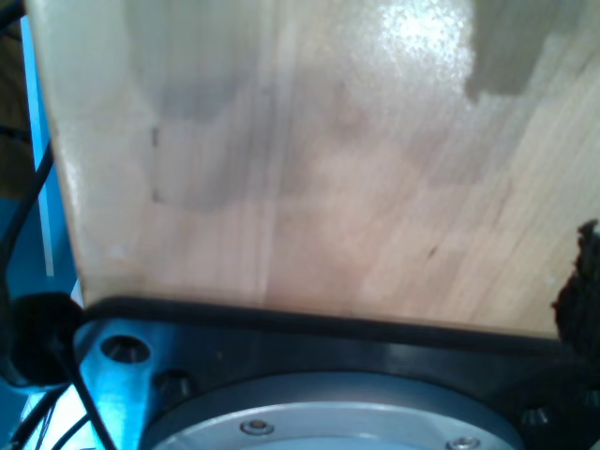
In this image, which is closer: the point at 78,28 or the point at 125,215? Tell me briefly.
The nearer one is the point at 78,28.

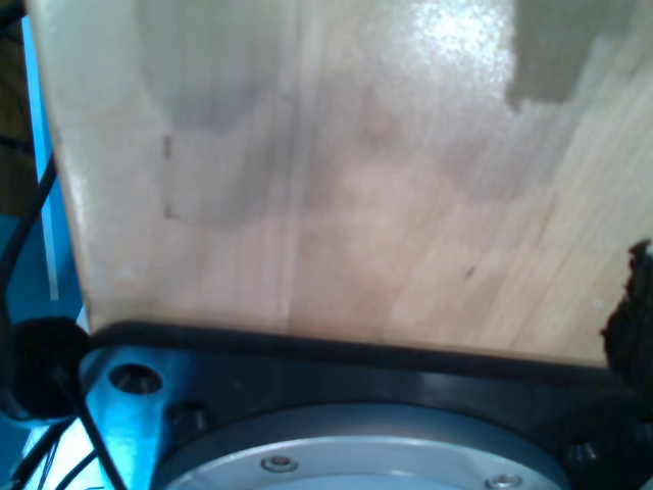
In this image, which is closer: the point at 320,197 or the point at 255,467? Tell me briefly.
The nearer one is the point at 320,197.

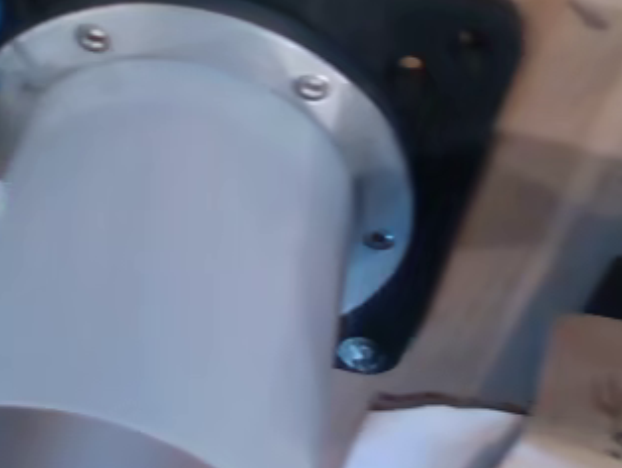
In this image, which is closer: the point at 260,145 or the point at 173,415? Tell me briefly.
The nearer one is the point at 173,415.

